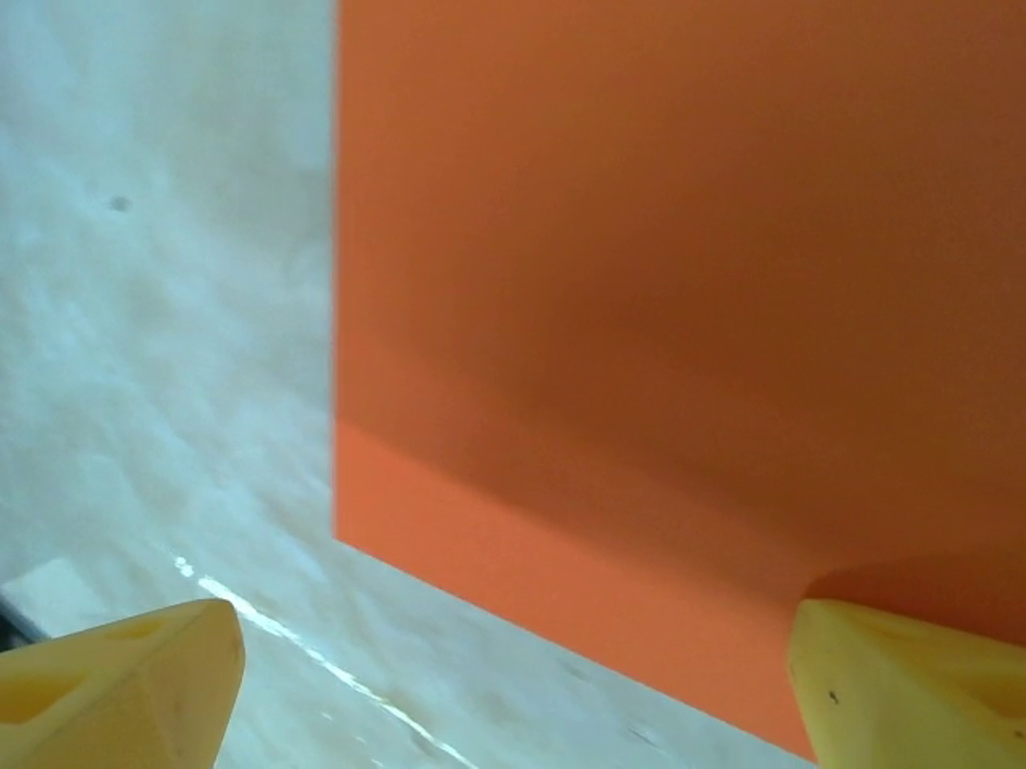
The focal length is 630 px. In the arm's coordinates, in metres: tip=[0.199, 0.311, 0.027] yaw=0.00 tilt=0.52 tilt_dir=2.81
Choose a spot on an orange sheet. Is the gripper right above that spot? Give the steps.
Orange sheet: pixel (682, 276)
Where the gripper would land: (570, 565)
Error right in the picture ≈ 0.017 m
Error up in the picture ≈ 0.051 m
Picture right, in the arm's axes = (cos(yaw), sin(yaw)) = (cos(0.00), sin(0.00)) = (1.000, 0.000)
Picture up, in the arm's axes = (-sin(yaw), cos(yaw)) = (0.000, 1.000)
Move = error right * picture right + error up * picture up = 0.017 * (1.000, 0.000) + 0.051 * (0.000, 1.000) = (0.017, 0.051) m
New position = tip + move = (0.199, 0.311) + (0.017, 0.051) = (0.216, 0.362) m
Distance to move = sqrt(0.017^2 + 0.051^2) = 0.054 m
Lined up (within 0.02 m)? 0.054 >= 0.02, so no
